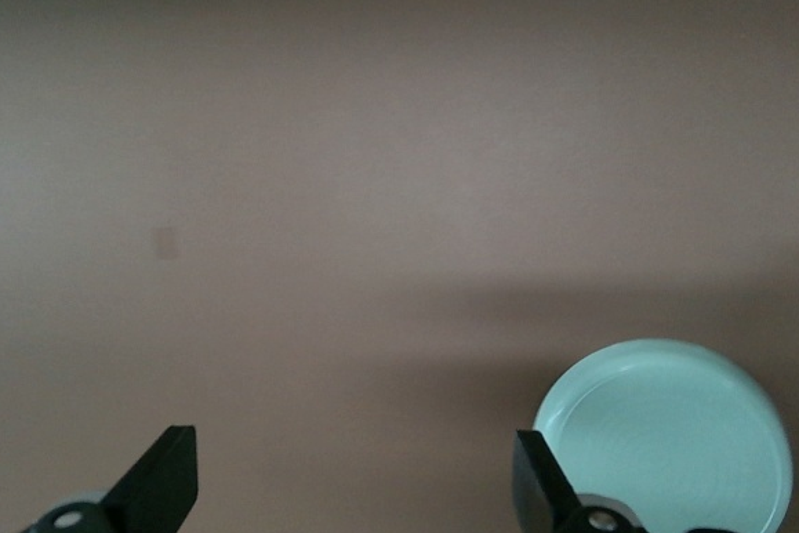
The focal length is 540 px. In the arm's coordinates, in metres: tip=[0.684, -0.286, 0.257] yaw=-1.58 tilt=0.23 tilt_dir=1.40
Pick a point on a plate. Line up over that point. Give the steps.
Plate: at (656, 425)
Where the gripper would land: (453, 297)
Error right in the image ≈ 0.147 m
Error up in the image ≈ -0.088 m
Image right, in the arm's axes = (cos(yaw), sin(yaw)) = (cos(-1.58), sin(-1.58)) = (-0.009, -1.000)
Image up, in the arm's axes = (-sin(yaw), cos(yaw)) = (1.000, -0.009)
Move = error right * image right + error up * image up = 0.147 * (-0.009, -1.000) + (-0.088) * (1.000, -0.009) = (-0.089, -0.146) m
Goal = tip + move = (0.684, -0.286) + (-0.089, -0.146) = (0.595, -0.432) m
Length of the move = sqrt((-0.089)^2 + (-0.146)^2) = 0.171 m
Lined up already (within 0.02 m)? 0.171 >= 0.02, so no
